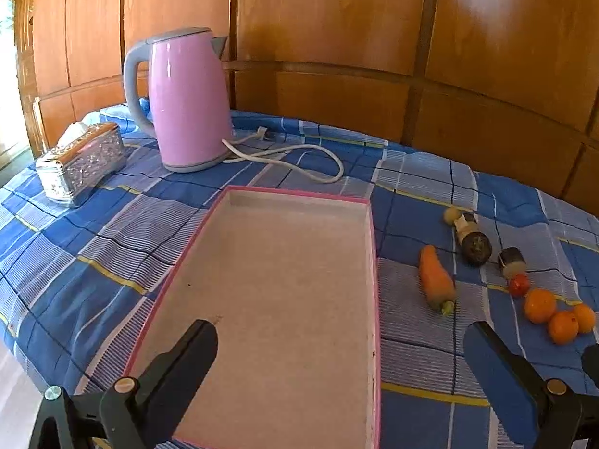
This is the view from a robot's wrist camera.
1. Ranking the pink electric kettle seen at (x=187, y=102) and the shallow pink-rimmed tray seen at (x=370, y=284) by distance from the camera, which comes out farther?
the pink electric kettle
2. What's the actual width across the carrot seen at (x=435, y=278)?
roughly 1.3 in
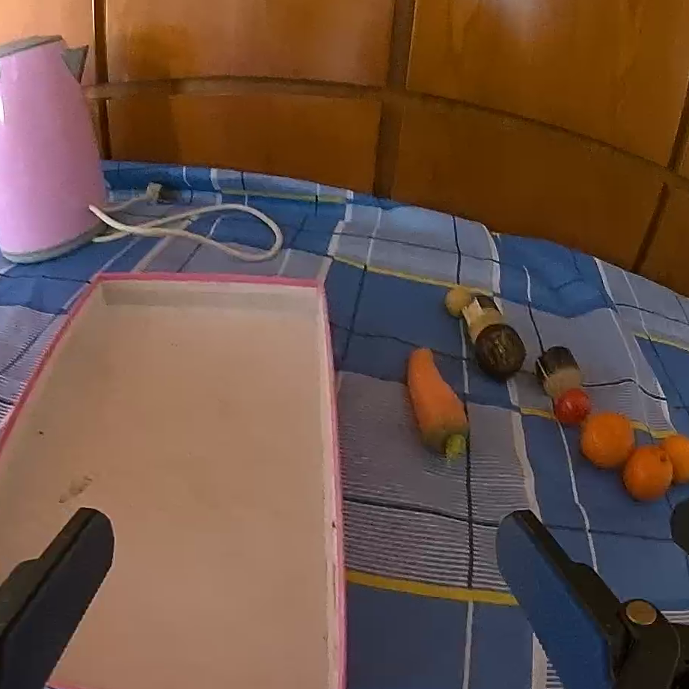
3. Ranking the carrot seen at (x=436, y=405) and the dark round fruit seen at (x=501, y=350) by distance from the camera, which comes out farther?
the dark round fruit
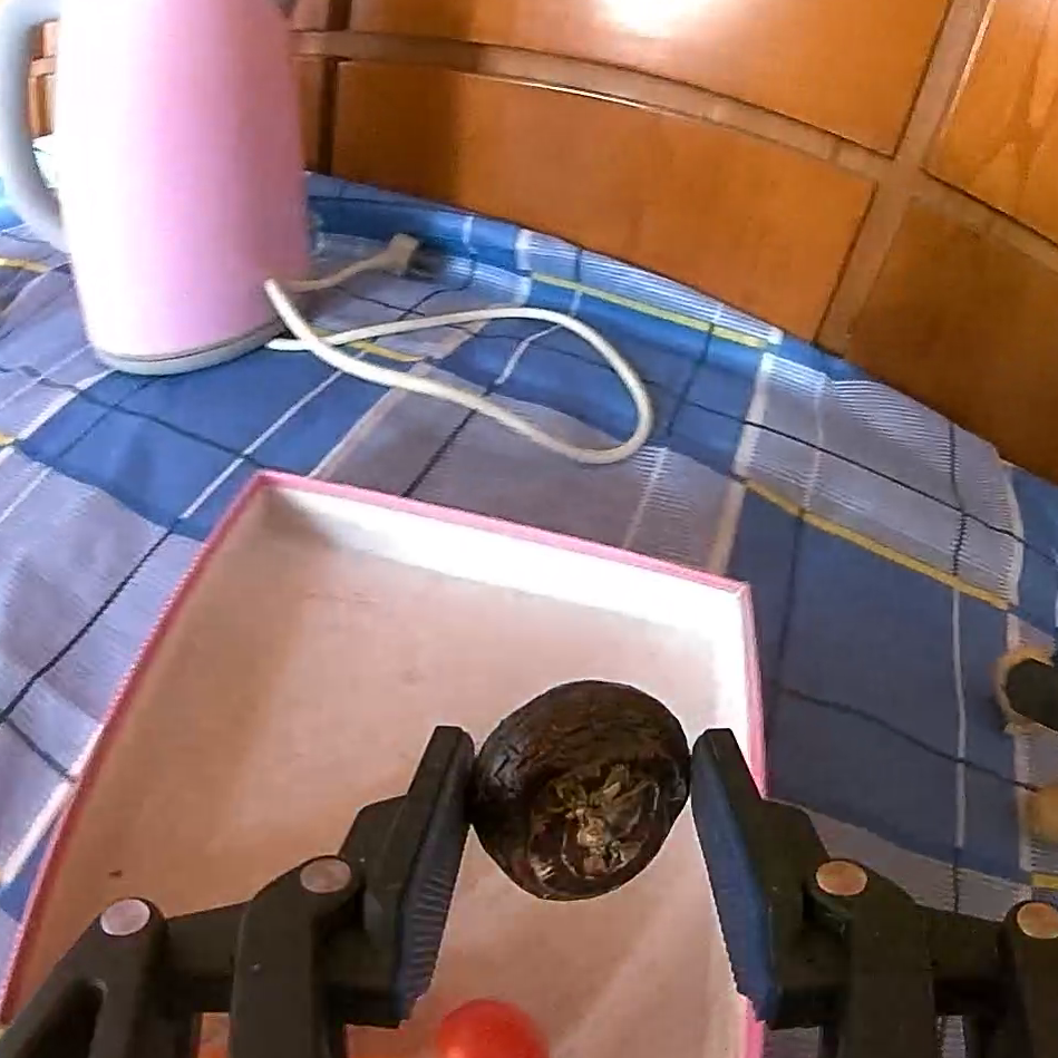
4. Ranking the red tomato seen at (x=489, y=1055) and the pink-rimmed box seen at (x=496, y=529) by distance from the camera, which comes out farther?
the pink-rimmed box
